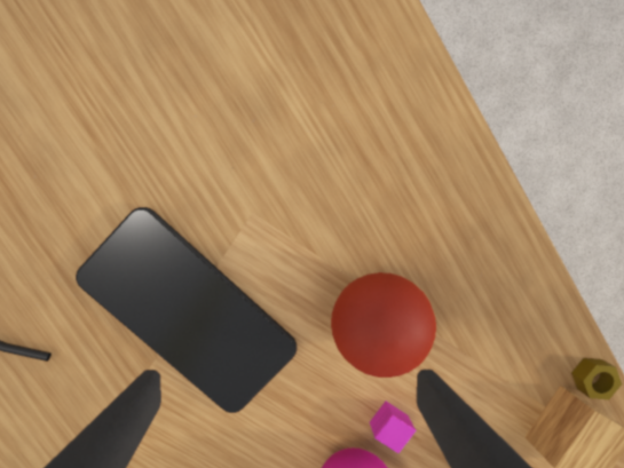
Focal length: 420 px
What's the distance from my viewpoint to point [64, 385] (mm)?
It's 299 millimetres away.
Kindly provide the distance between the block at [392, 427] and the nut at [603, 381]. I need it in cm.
Roughly 16.6 centimetres in a straight line.
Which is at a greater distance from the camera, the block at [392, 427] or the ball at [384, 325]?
The block, by depth.
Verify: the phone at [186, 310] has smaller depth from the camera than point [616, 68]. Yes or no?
yes
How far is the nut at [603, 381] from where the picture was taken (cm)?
It's 32.2 centimetres away.
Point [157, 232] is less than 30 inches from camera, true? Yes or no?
yes
